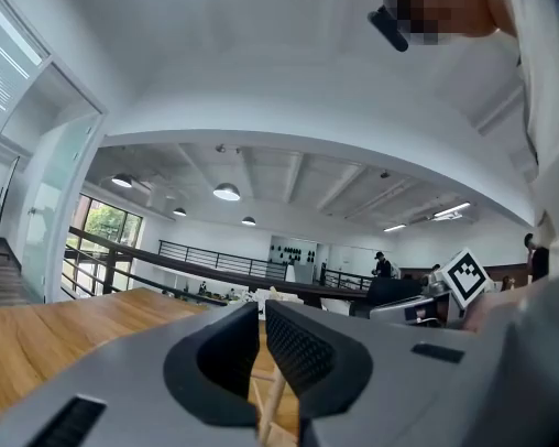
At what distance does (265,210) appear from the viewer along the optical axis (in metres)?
7.303

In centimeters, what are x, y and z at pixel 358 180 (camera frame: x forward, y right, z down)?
(456.7, 229.8, -123.6)

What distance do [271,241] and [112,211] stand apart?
7.004 m

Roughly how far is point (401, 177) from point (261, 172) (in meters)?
4.077

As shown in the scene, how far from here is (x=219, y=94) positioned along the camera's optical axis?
1.445m

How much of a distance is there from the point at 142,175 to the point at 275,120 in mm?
5813

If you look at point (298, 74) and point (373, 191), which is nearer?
point (298, 74)

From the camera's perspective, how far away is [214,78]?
1512 millimetres

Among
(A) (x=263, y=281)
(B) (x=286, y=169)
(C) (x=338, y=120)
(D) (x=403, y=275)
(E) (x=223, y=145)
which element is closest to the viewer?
(A) (x=263, y=281)

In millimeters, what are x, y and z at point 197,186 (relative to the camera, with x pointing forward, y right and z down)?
(6123, -3313, -1500)

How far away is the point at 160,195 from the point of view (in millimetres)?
4517

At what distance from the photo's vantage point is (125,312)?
508 millimetres

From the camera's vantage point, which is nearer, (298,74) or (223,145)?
(298,74)

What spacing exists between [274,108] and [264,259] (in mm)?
6528

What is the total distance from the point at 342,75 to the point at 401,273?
8047 mm

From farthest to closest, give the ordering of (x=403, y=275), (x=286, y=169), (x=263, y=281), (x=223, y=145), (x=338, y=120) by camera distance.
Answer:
(x=403, y=275) → (x=286, y=169) → (x=223, y=145) → (x=338, y=120) → (x=263, y=281)

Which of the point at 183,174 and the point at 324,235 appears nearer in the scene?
the point at 183,174

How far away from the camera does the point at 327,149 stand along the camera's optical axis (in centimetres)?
143.6

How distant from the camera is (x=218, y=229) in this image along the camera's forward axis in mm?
7281

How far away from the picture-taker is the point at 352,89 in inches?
60.31

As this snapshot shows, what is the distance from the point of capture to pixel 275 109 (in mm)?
1401

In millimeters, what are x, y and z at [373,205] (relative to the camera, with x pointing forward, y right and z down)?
(5471, 3288, -606)

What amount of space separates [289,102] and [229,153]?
3.178 metres
